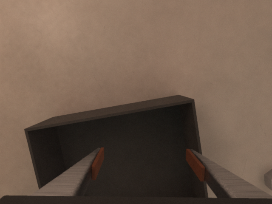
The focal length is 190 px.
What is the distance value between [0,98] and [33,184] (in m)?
0.12

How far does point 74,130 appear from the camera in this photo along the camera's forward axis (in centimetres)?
23.9

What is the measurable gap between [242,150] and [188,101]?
13.1cm

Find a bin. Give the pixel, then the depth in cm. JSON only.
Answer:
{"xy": [128, 146], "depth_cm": 24.1}

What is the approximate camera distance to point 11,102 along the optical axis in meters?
0.24

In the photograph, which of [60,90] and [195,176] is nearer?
[195,176]

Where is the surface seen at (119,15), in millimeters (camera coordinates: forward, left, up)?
(227, 20, 105)

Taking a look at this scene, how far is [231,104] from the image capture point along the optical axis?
0.24 metres

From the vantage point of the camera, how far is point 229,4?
0.740 ft

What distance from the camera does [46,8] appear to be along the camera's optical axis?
0.23m

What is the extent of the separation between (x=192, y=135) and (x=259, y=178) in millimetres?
138

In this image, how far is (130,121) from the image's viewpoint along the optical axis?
0.24 metres

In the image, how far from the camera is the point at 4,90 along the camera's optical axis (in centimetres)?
23.7

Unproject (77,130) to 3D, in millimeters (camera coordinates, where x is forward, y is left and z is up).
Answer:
(239, 76, -37)

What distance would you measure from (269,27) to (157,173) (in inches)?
9.11

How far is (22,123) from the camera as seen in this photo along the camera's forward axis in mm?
241

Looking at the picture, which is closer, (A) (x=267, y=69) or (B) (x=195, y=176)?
(B) (x=195, y=176)
